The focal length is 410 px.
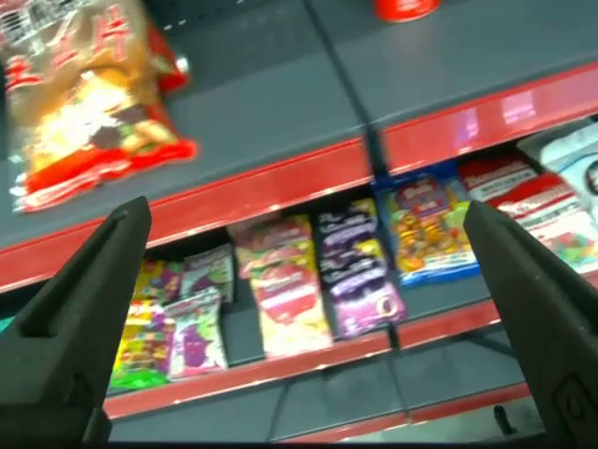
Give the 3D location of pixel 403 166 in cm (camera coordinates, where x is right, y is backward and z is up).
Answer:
(8.7, -35.1, 4.8)

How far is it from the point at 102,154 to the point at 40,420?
349mm

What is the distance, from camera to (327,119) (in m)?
0.359

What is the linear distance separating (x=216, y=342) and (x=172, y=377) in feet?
0.308

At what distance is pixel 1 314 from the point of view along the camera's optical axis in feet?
2.626

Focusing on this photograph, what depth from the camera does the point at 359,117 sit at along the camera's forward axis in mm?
350

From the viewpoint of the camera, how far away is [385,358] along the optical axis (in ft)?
3.275

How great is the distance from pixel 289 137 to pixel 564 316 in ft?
0.960

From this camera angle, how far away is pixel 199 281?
0.769 meters

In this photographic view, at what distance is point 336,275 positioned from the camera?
0.715 m

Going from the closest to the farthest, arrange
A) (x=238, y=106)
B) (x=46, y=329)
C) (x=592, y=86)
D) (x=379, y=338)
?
(x=46, y=329) < (x=592, y=86) < (x=238, y=106) < (x=379, y=338)

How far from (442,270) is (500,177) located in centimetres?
21.7

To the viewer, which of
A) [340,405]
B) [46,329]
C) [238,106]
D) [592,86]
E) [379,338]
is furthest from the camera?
[340,405]

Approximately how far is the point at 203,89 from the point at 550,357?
1.381 ft

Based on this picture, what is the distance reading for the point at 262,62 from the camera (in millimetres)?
445

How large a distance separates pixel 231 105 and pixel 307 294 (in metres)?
0.377

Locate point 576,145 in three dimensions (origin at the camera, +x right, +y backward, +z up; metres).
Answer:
(0.467, -0.719, 0.133)

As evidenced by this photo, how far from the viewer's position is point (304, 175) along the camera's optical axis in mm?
349

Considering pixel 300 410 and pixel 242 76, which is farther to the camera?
pixel 300 410

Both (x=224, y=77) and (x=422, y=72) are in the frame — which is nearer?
(x=422, y=72)

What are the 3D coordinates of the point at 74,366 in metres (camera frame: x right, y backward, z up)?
(-0.042, -0.075, -0.027)

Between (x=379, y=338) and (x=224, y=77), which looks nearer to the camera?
(x=224, y=77)

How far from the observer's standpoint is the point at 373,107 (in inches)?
13.93
